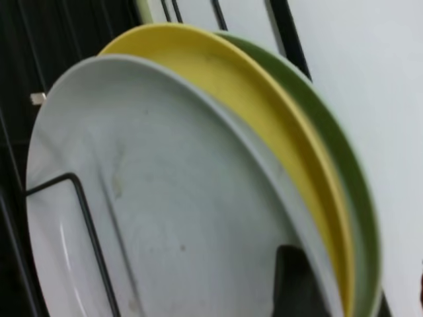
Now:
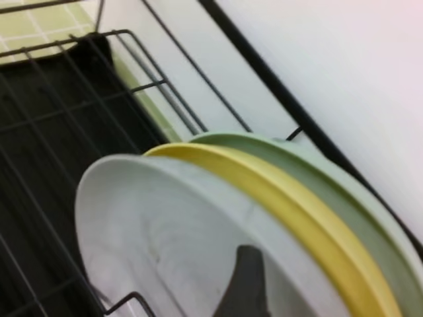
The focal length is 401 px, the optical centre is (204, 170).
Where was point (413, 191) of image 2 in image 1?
[377, 173]
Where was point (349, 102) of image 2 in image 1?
[354, 66]
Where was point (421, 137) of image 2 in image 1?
[408, 123]
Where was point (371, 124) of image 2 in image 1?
[366, 95]
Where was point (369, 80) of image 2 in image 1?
[383, 49]
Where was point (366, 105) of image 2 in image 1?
[369, 75]
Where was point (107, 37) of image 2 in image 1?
out of view
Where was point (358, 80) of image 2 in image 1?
[372, 46]
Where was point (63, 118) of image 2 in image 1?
out of view
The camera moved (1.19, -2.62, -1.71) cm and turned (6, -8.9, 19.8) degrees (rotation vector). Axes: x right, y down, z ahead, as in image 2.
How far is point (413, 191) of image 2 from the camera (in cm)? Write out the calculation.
Match in image 1: (377, 173)
Lens distortion: small
Without the rotation = (377, 173) rotated by (-6, 8.9, -19.8) degrees = (452, 141)
Disparity in y = 141 − 191 = -50 px
Pixels from centre = 141 − 170 = -29 px
Depth = (focal length × move down − pixels from centre × move ahead) / disparity = (401 × (-2.62) − (-29) × (-1.71)) / (-50) = (-1050.62 − 49.59) / (-50) = -1100.21 / (-50) = 22.0 cm
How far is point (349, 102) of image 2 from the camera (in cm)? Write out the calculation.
Match in image 1: (354, 66)
Lens distortion: small
Without the rotation = (354, 66) rotated by (-6, 8.9, -19.8) degrees = (383, 47)
Disparity in y = 47 − 102 = -55 px
Pixels from centre = 47 − 170 = -123 px
Depth = (focal length × move down − pixels from centre × move ahead) / disparity = (401 × (-2.62) − (-123) × (-1.71)) / (-55) = (-1050.62 − 210.33) / (-55) = -1260.95 / (-55) = 22.9 cm
